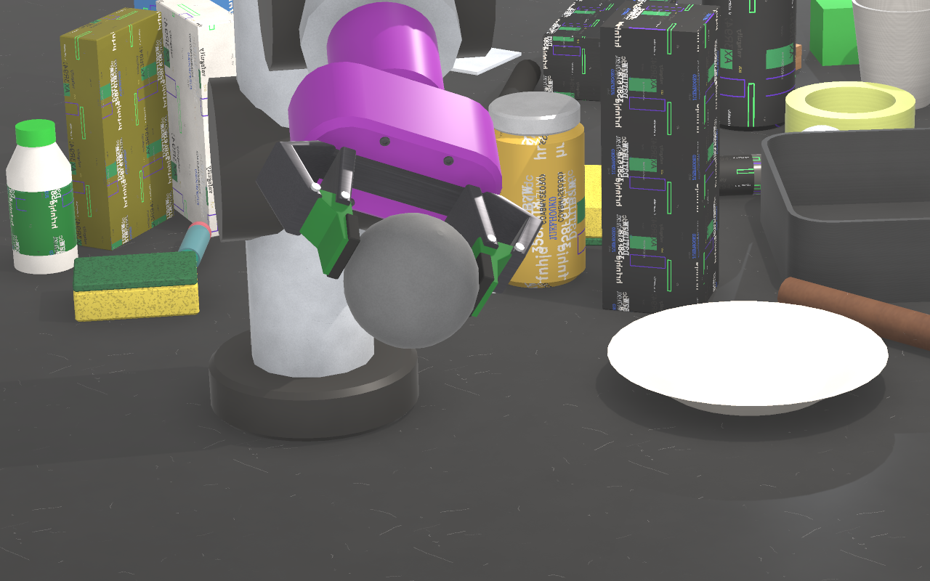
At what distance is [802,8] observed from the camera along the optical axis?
9.335 feet

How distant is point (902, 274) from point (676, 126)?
0.208 metres

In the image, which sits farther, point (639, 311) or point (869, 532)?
point (639, 311)

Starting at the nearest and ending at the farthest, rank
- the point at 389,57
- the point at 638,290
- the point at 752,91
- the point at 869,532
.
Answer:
the point at 389,57
the point at 869,532
the point at 638,290
the point at 752,91

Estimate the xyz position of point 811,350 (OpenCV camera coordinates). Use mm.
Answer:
(241, 42, 1976)

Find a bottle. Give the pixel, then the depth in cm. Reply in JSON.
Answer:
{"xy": [41, 201], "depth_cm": 215.9}

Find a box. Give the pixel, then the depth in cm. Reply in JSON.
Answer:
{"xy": [660, 155], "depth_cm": 202.4}

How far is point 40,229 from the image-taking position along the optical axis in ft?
7.109

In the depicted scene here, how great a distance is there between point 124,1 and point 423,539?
4.381ft

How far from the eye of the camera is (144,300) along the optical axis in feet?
6.826

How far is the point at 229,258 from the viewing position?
2.201m

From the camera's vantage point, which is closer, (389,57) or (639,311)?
(389,57)

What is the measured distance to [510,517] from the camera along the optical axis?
175.2 cm

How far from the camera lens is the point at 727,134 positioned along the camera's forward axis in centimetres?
246.4

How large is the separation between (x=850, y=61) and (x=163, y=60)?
724mm

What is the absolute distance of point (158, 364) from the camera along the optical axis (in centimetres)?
200.2

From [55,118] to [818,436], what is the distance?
37.79 inches

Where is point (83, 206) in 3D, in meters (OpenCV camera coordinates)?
(-0.299, -0.066, 2.223)

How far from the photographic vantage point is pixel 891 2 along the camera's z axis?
2550 mm
